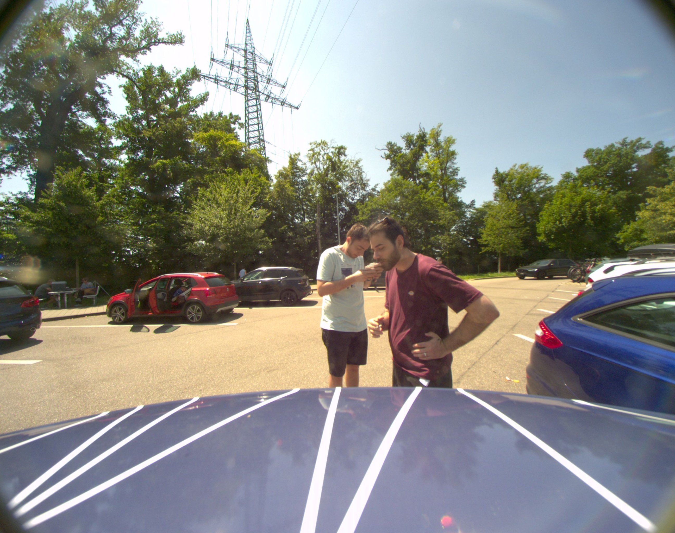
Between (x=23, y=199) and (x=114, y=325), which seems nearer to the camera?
(x=114, y=325)

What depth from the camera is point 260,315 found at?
27.6 feet

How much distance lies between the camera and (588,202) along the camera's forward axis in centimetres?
2430

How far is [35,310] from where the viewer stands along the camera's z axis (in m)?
5.55

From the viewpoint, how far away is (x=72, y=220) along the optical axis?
11.4 m

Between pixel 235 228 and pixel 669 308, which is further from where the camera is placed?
pixel 235 228

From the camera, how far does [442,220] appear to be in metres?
27.6

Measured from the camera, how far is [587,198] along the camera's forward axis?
2421cm

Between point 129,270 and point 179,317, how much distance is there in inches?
668

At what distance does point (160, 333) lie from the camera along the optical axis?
255 inches

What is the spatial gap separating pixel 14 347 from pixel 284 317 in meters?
6.28

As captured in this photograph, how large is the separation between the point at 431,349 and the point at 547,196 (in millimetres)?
50174

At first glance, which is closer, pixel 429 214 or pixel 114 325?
pixel 114 325

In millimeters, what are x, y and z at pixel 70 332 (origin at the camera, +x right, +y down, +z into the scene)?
(-7726, 1835, 6816)

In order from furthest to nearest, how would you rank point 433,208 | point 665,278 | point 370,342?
1. point 433,208
2. point 665,278
3. point 370,342

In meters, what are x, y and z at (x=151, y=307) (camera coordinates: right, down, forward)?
(-4.94, 1.01, 6.25)

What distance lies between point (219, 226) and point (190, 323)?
10.4 metres

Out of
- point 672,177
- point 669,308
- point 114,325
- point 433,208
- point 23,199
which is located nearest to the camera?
point 669,308

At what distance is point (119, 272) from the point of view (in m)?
19.1

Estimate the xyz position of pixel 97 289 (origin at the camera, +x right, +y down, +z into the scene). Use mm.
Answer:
(-11133, 944, 10922)

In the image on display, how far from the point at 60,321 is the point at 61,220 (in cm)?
637

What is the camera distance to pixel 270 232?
25.7 metres

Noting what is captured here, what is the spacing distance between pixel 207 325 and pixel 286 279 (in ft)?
10.8
